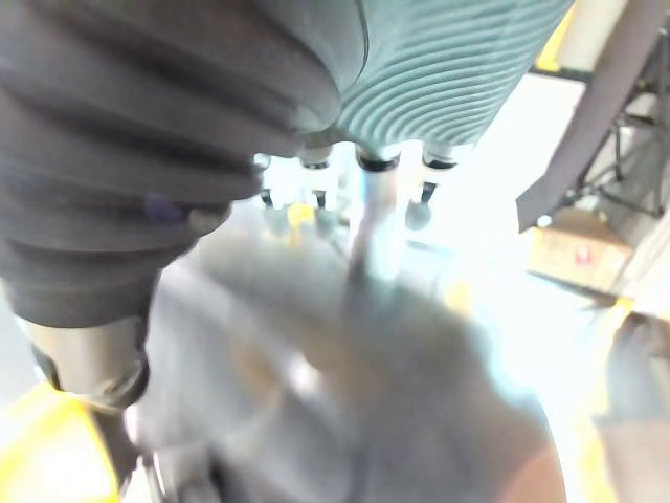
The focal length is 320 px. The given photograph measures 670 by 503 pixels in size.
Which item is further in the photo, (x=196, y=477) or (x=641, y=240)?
(x=641, y=240)

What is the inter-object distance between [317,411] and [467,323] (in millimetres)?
85

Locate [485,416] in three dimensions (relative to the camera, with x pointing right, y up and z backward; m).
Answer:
(0.063, -0.061, -0.127)

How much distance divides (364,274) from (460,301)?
5.1 centimetres

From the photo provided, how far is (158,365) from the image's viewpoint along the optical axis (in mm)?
139

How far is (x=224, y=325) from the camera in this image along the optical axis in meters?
0.148

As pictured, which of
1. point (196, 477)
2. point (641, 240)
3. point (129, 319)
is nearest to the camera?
point (129, 319)

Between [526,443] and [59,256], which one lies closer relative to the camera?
[59,256]

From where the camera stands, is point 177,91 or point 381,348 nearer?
point 177,91

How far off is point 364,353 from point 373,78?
10.9 centimetres

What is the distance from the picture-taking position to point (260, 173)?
2.75 inches

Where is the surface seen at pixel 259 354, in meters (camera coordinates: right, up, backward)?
(-0.030, -0.040, -0.139)

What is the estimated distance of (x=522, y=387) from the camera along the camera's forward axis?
5.36 inches

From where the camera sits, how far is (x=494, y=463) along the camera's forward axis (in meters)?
0.115

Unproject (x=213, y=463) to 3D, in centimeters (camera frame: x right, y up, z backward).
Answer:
(-4.3, -7.5, -11.9)

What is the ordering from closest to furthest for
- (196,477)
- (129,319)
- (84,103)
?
(84,103)
(129,319)
(196,477)

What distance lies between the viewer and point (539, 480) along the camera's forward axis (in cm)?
11.2

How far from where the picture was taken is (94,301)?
6.6 centimetres

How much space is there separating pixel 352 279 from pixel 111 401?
0.117 metres

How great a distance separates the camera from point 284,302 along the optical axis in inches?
6.25

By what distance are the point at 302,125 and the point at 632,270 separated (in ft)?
5.623

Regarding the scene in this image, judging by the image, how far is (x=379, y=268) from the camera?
173 millimetres

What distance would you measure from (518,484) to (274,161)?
15.9 centimetres
